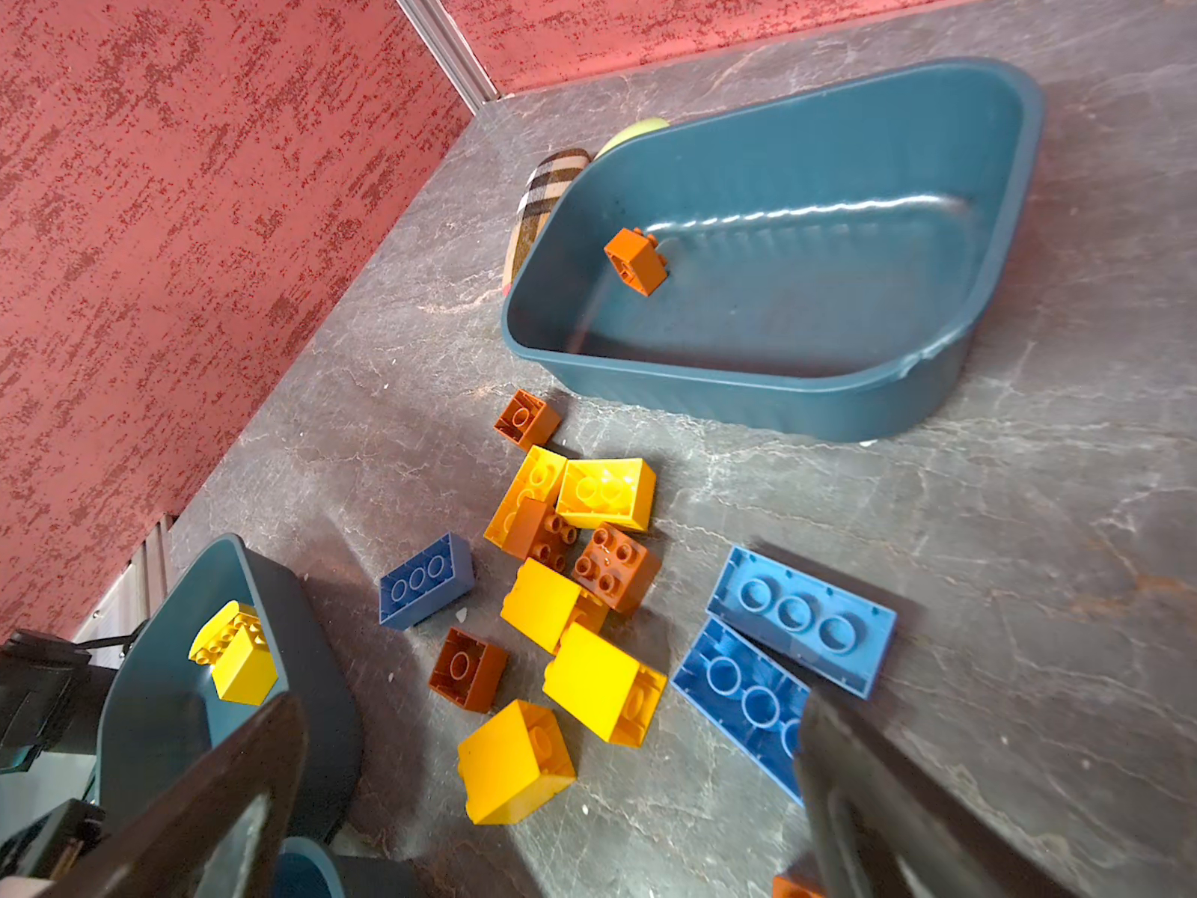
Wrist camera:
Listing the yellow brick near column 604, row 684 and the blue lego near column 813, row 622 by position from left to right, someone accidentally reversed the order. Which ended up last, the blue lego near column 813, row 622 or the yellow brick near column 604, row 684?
the yellow brick
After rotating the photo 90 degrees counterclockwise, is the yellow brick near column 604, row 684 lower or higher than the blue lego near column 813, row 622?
lower
